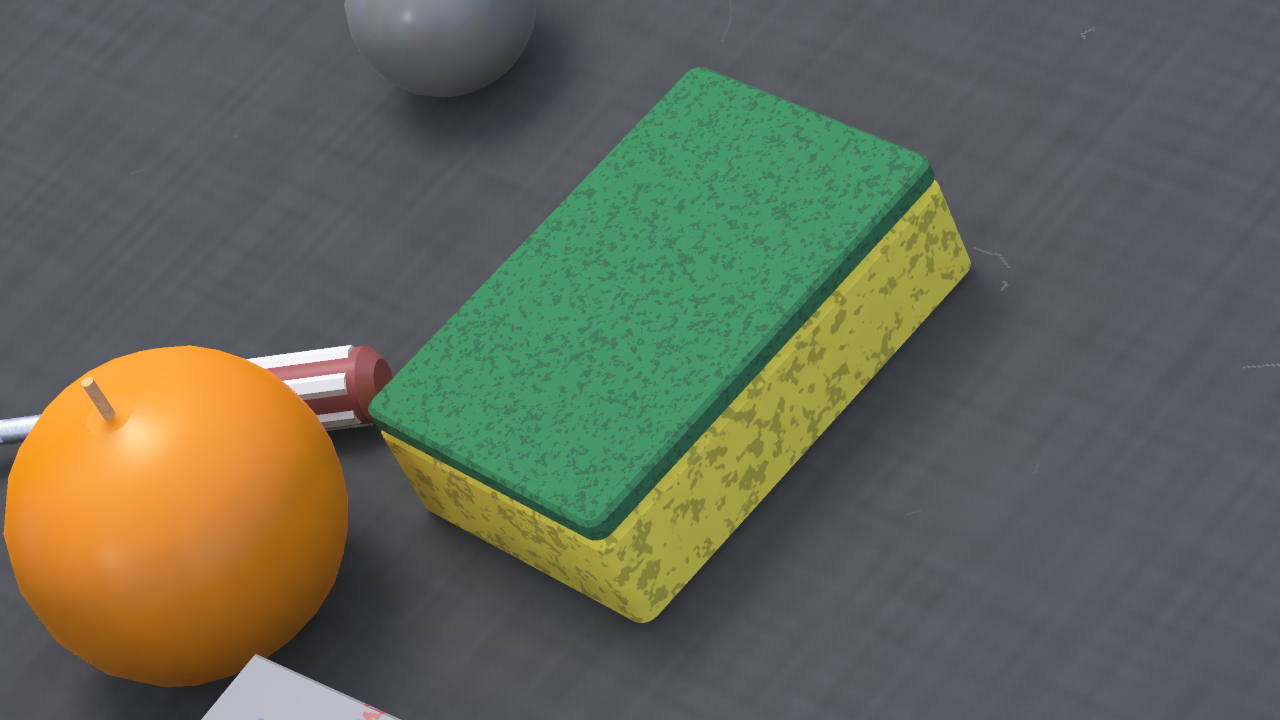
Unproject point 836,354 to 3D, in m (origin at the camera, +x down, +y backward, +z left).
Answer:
(-0.001, -0.774, -0.039)

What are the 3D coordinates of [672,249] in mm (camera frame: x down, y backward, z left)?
(-22, -783, -6)

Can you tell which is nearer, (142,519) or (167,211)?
(142,519)

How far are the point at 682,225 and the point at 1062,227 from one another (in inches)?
3.06

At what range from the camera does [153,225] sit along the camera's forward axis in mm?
896

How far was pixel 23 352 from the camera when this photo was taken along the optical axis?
34.74 inches

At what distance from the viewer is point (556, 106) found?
2.873 feet

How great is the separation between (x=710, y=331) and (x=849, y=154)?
4.9 cm

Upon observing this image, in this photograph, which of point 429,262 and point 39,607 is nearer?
point 39,607

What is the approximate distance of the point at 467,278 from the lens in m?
0.848

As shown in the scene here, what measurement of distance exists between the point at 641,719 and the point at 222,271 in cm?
18.1

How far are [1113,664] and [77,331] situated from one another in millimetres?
273

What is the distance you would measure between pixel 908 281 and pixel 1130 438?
5.8 centimetres

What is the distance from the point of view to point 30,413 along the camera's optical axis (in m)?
0.868

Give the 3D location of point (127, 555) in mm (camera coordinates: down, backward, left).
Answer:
(37, -751, 98)

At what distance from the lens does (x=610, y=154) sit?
31.83 inches

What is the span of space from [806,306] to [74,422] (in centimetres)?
14.4

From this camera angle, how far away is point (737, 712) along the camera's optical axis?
742mm

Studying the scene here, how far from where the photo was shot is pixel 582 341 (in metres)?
0.775

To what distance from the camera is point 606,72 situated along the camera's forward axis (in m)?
0.878
